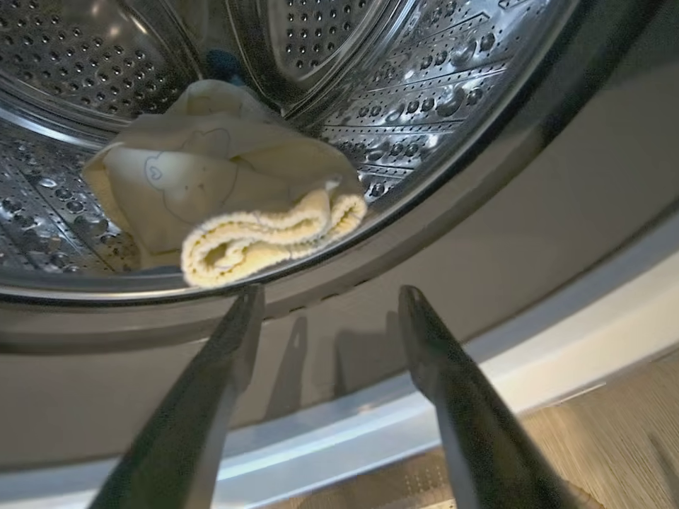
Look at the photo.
Please determine whether the point at 622,131 is closer to the camera than the point at 497,99. Answer in JSON. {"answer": true}
Give me the depth of the point at 6,305. (Unit: cm) Answer in JSON. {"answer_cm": 14.8}
Tell me how far into the scene the point at 23,373 sits, measured from the camera. (Unit: cm) Answer in JSON. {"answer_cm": 13.3}
Is the camera more than 30 centimeters away from the point at 407,251? Answer in JSON. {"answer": false}
Quick one: depth of the point at 594,76? (Unit: cm) Answer in JSON. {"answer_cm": 11.1}
How far is the point at 497,99 from the point at 622,131? (Unit: cm) Answer in JSON. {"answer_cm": 5.5}
Work out how far the point at 148,305 is from the camera's viewpoint. (Unit: cm) Answer in JSON. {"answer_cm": 17.8}
what's the real distance the point at 148,305 to the point at 6,305
(Unit: cm) Answer in JSON. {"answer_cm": 5.9}
